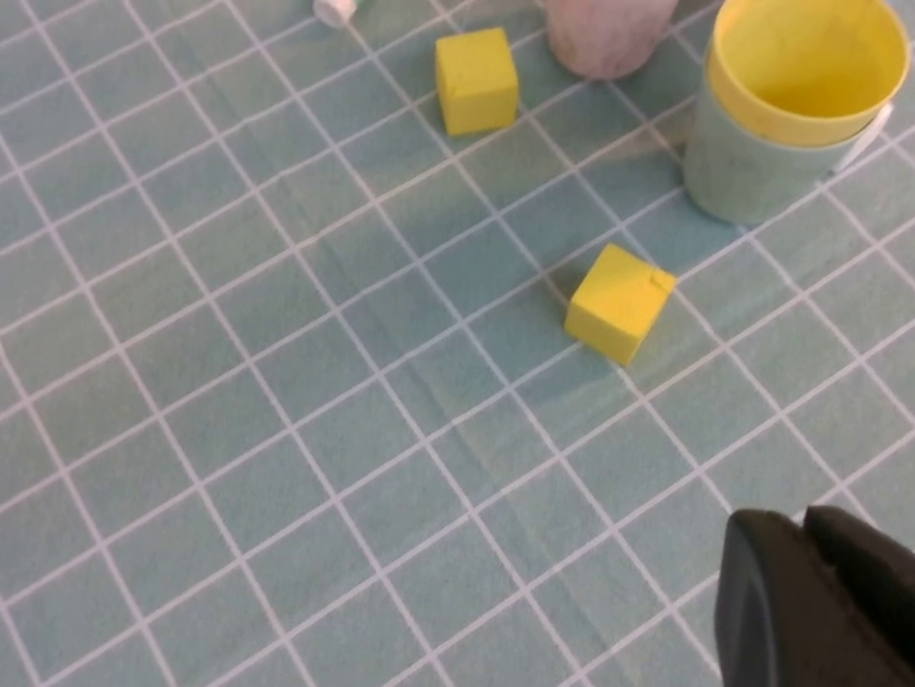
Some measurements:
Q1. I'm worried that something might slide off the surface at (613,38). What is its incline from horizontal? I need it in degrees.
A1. 81

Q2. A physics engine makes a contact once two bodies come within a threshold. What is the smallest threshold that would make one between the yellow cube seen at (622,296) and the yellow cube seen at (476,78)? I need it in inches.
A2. 3.7

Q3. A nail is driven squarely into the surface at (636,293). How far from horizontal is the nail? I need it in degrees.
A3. 89

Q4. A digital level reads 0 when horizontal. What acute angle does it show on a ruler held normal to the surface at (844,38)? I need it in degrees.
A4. 6

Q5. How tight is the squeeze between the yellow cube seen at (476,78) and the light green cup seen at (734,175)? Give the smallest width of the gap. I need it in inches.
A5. 3.2

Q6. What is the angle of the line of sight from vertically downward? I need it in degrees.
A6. 21

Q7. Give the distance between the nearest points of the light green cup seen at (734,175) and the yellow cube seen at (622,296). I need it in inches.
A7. 2.0

